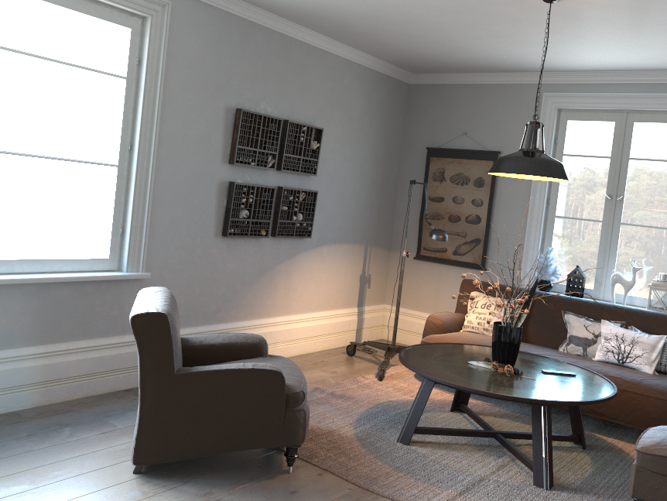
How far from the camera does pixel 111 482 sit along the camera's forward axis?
10.6ft

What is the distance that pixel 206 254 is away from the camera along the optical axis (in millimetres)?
5059

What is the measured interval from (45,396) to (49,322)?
434 millimetres

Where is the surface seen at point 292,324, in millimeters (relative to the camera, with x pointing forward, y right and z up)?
(5964, -351, -634)

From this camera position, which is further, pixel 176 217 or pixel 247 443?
pixel 176 217

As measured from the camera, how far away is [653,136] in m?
5.68

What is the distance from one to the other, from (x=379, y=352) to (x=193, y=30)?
11.1 feet

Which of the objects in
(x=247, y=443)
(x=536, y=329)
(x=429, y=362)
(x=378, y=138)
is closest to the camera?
(x=247, y=443)

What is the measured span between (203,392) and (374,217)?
3.78 m

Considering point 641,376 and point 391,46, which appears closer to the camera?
point 641,376

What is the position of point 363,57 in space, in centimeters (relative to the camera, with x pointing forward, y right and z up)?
(622, 27, 176)

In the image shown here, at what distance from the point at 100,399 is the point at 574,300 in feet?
11.8

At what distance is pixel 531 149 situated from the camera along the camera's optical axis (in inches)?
159

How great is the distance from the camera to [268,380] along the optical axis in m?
3.39

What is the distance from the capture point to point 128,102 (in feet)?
14.4

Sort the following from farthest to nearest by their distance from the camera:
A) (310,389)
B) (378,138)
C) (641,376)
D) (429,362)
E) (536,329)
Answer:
(378,138)
(536,329)
(310,389)
(641,376)
(429,362)

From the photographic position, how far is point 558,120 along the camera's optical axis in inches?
243

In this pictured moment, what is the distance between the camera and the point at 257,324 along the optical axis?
5.58 meters

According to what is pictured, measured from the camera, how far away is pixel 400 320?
23.1ft

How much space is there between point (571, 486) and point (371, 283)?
3.46m

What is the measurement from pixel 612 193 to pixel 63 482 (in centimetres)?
478

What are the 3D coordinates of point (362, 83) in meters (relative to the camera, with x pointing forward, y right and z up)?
(6.34, 0.27, 1.56)

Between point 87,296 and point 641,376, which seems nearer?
point 87,296
